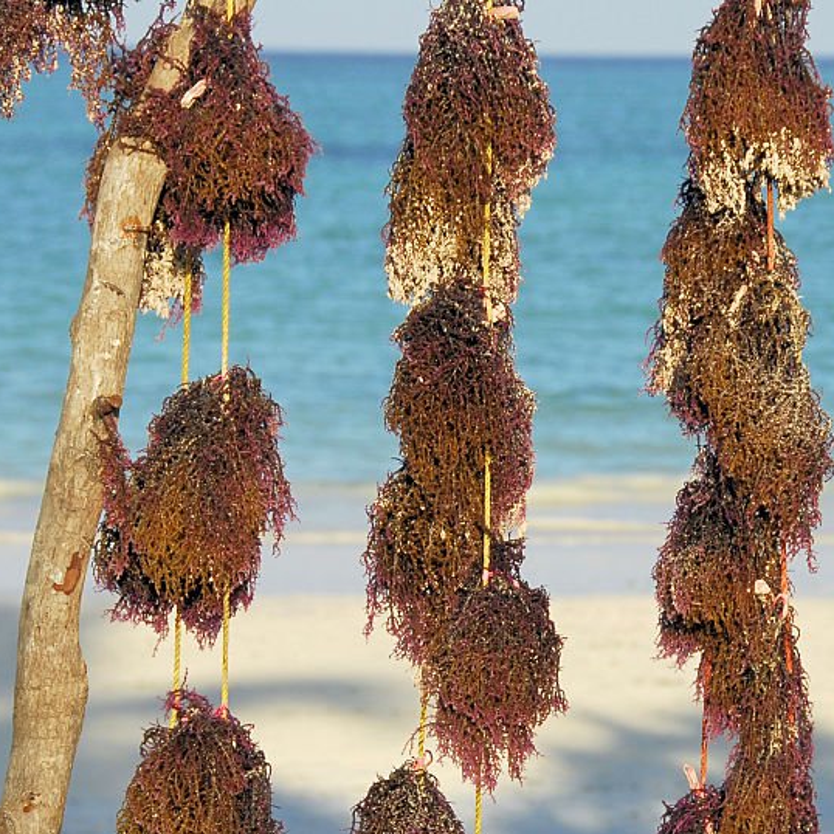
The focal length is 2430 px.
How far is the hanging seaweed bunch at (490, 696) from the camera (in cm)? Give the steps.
Edge pixels: (497, 574), (509, 779)
True span ≈ 34.5 cm
Span in pixels = sqrt((509 - 497)^2 + (779 - 574)^2) = 205 px
Depth = focal length * true span / span in pixels = 2430 * 34.5 / 205 = 409.0 cm
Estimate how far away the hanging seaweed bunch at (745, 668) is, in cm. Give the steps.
Edge pixels: (758, 579), (758, 725)
True span ≈ 25.2 cm
Span in pixels = 725 - 579 = 146 px
Depth = focal length * true span / span in pixels = 2430 * 25.2 / 146 = 419.4 cm
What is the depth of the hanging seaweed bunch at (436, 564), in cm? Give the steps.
Edge pixels: (434, 496), (414, 667)
True span ≈ 29.8 cm
Span in pixels = sqrt((434 - 414)^2 + (667 - 496)^2) = 172 px
Depth = focal length * true span / span in pixels = 2430 * 29.8 / 172 = 421.0 cm
